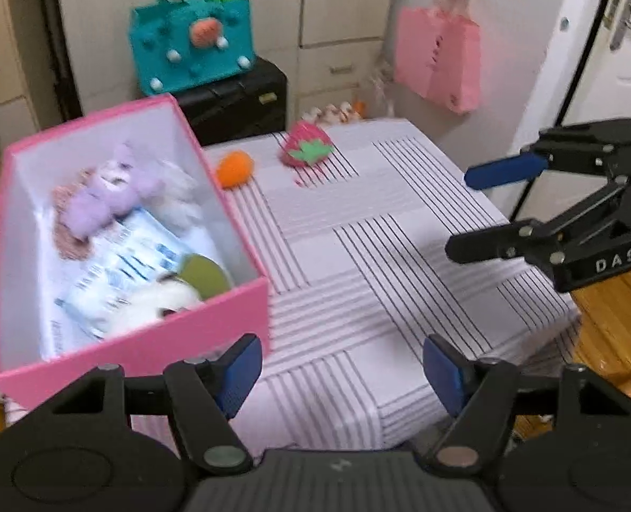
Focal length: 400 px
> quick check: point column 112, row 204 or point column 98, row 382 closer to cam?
point column 98, row 382
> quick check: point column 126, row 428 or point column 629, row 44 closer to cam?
point column 126, row 428
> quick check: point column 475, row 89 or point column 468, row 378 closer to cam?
point column 468, row 378
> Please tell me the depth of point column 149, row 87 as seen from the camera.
~83.8 cm
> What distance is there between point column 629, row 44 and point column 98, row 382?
~126.8 cm
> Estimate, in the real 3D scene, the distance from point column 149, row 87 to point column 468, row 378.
~96.7 cm
